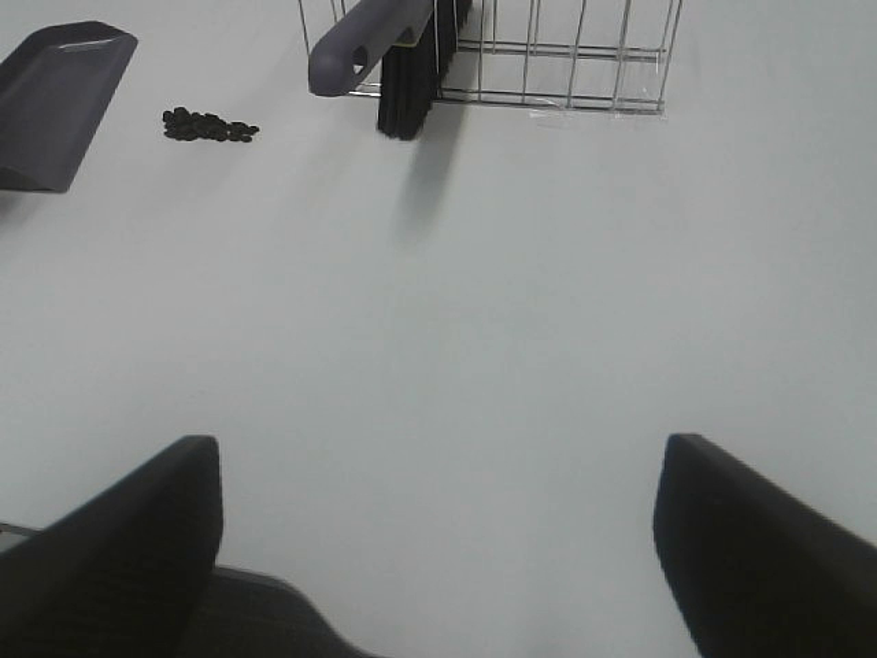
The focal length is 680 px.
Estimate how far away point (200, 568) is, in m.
0.110
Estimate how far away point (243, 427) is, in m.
0.389
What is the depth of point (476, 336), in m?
0.422
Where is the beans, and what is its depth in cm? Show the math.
Location: (208, 128)
Edge pixels: (163, 123), (256, 126)
Span in pixels = √((256 − 163)² + (126 − 123)²) = 93 px
True span ≈ 7.7 cm
Depth = focal length × true span ÷ span in pixels = 680 × 7.7 ÷ 93 = 56.3 cm
